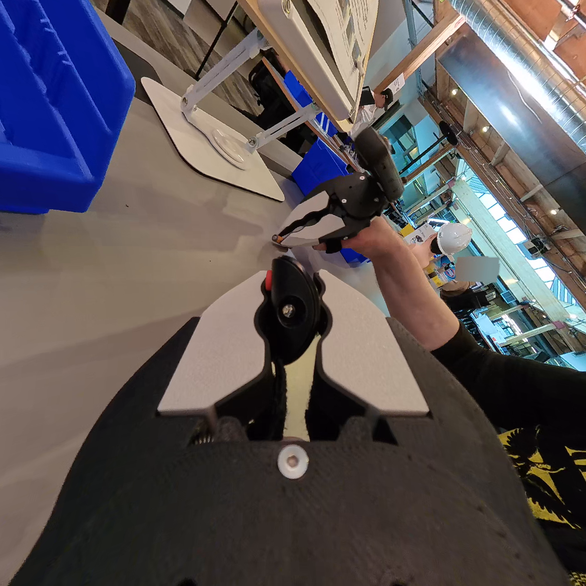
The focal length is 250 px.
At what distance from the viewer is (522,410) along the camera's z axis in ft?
1.147

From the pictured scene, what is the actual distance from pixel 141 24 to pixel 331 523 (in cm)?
380.4

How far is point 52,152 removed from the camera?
5.56 inches

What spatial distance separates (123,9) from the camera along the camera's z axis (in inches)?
50.64

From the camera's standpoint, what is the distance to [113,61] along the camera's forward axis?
0.116 m

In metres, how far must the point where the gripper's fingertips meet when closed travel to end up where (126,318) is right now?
0.112

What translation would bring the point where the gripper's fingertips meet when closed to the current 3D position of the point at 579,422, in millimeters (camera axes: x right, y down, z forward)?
(357, 172, 164)

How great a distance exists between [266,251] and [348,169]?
3617 millimetres

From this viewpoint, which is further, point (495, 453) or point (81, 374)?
point (81, 374)

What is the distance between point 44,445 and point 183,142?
0.331 metres

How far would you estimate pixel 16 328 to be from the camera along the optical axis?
119mm

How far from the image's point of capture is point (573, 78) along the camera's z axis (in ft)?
8.863

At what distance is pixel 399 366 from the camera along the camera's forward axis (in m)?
0.073

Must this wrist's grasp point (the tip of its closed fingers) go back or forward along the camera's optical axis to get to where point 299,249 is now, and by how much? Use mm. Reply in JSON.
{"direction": "forward", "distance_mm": 273}

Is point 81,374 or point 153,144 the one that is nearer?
point 81,374

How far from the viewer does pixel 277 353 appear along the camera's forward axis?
0.100 metres

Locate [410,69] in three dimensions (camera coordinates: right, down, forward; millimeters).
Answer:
(1759, -3347, 3685)

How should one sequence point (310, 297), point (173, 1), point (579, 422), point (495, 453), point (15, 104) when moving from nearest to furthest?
1. point (495, 453)
2. point (310, 297)
3. point (15, 104)
4. point (579, 422)
5. point (173, 1)

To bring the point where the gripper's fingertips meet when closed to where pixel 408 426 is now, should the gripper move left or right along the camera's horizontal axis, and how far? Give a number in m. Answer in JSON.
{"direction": "right", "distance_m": 0.027}

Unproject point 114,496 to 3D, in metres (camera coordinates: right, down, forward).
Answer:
(-0.032, 0.037, 0.045)

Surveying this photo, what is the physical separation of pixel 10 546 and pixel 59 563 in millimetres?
97

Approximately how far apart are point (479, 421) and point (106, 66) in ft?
0.664

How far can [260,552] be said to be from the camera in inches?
1.52

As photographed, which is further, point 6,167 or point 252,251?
point 252,251

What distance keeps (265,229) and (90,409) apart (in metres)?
0.293

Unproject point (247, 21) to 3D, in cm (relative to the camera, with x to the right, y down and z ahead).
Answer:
(-77.0, -461.7, 417.6)

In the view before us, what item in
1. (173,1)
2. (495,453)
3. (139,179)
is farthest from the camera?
(173,1)
